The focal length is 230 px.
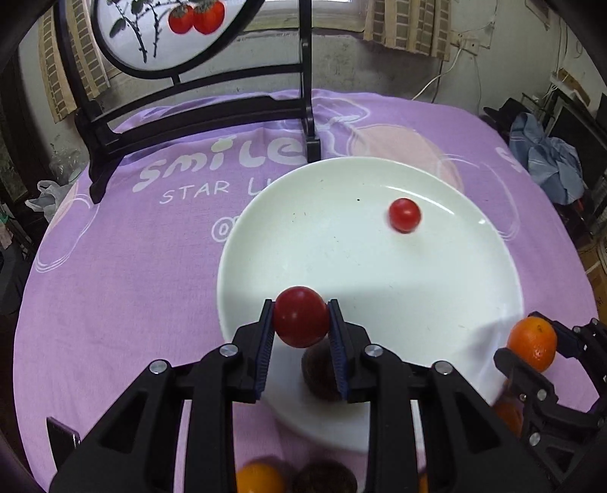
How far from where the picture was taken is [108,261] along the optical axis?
0.194 meters

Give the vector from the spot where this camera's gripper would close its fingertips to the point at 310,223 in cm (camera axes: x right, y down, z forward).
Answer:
(0.9, -5.8, 7.8)

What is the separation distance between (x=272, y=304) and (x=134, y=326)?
0.145 metres

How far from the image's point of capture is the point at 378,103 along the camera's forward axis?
0.345 meters

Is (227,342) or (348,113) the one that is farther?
(348,113)

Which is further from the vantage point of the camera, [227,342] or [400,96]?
[400,96]

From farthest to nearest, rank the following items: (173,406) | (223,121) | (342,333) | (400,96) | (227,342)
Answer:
(400,96)
(223,121)
(227,342)
(342,333)
(173,406)

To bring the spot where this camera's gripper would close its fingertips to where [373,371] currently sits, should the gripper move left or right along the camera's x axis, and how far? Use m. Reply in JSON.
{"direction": "right", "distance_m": 0.026}

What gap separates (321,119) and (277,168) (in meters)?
0.147

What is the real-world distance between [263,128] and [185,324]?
0.278 m

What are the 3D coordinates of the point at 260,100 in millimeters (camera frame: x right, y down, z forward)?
(-53, -202, 266)

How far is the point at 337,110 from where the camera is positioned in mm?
336

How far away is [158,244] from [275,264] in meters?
0.125

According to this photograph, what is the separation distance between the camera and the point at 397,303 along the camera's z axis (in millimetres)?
168

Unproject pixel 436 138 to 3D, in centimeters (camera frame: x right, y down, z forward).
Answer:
(21.6, -17.6, 29.1)

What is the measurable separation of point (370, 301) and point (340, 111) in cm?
31.5

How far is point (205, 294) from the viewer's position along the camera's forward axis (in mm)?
178

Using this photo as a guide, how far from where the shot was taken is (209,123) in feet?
0.908

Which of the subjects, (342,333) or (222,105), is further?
(222,105)

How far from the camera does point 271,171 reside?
0.830ft

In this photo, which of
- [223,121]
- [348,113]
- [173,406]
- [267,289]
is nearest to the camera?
[173,406]

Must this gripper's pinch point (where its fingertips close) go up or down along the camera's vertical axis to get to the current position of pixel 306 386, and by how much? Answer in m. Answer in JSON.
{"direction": "down", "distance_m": 0.051}

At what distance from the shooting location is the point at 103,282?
0.180 meters

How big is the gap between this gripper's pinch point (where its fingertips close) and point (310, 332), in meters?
0.027

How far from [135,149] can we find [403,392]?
1.385 feet

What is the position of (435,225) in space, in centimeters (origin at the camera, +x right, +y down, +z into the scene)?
(13.7, -2.4, 20.6)

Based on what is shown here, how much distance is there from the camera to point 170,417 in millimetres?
51
